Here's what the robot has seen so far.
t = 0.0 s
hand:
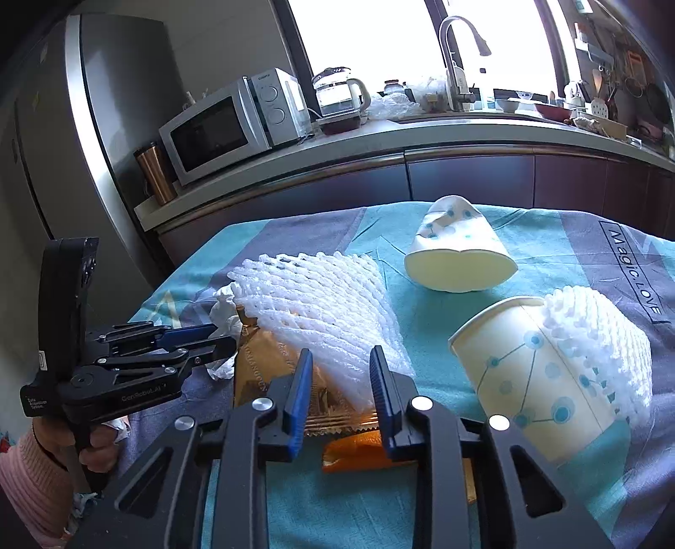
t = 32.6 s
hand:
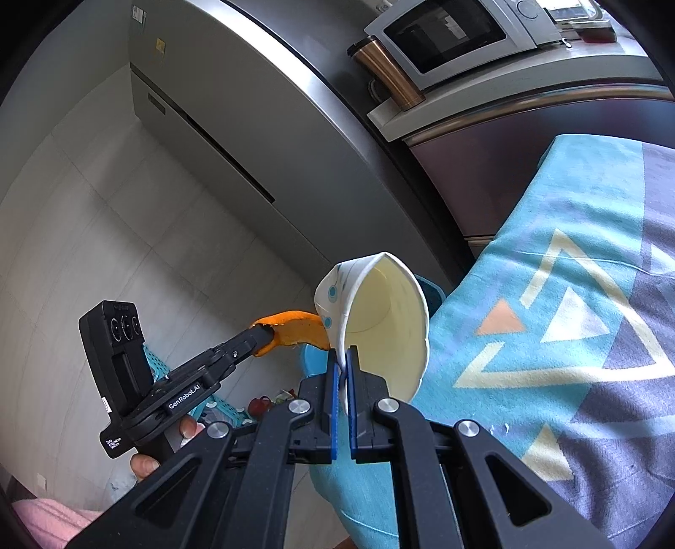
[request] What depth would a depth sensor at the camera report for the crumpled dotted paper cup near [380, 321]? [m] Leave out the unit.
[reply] 0.153
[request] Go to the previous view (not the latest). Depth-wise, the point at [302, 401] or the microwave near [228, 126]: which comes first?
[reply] point at [302, 401]
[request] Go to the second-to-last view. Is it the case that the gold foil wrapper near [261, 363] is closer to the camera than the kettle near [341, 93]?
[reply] yes
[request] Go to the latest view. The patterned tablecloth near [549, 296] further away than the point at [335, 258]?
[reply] no
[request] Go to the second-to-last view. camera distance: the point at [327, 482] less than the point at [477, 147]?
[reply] yes
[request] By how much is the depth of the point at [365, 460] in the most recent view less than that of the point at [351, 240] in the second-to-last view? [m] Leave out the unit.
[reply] 0.226
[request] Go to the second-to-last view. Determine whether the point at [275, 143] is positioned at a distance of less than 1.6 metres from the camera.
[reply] yes
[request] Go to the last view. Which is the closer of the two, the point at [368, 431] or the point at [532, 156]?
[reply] point at [368, 431]
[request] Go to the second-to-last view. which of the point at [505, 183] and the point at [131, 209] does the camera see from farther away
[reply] point at [131, 209]
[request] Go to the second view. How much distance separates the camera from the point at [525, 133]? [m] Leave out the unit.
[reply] 0.309
